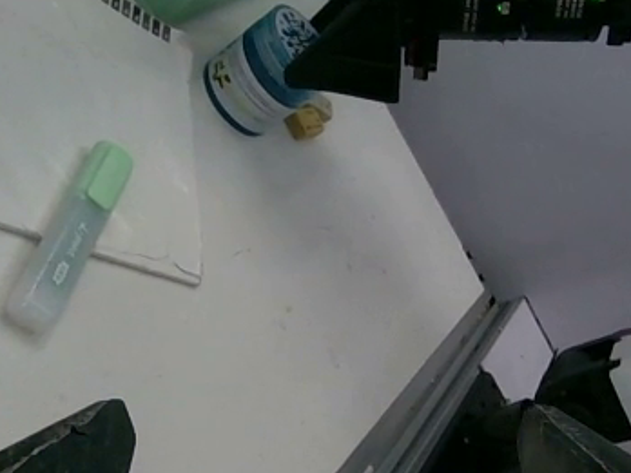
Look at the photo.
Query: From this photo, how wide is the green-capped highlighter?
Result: 2.2 centimeters
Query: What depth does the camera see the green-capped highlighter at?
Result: 32.8 centimeters
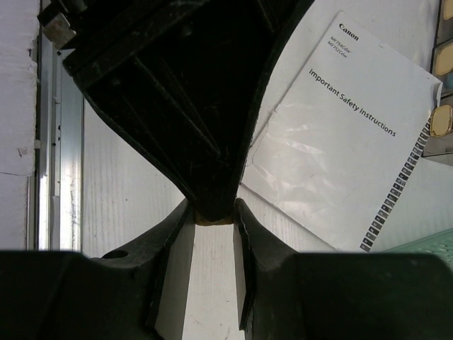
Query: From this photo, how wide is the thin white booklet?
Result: 18.1 centimeters
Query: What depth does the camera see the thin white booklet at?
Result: 32.7 centimeters
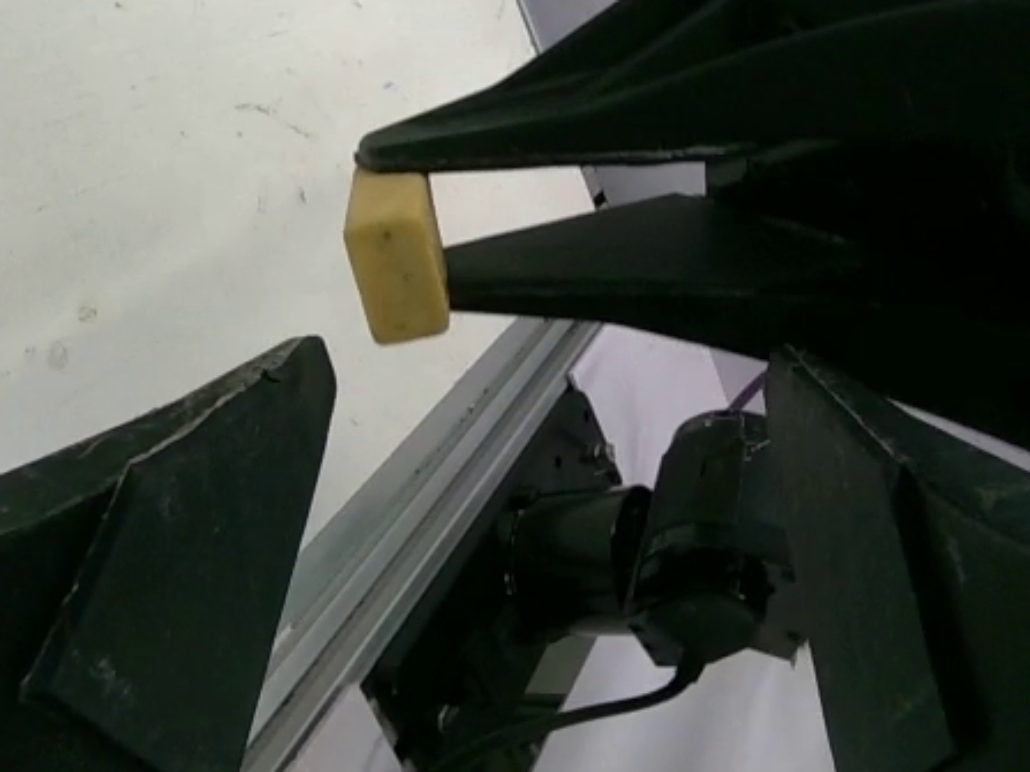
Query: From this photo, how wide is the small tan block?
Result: 1.4 centimeters
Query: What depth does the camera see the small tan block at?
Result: 13.9 centimeters
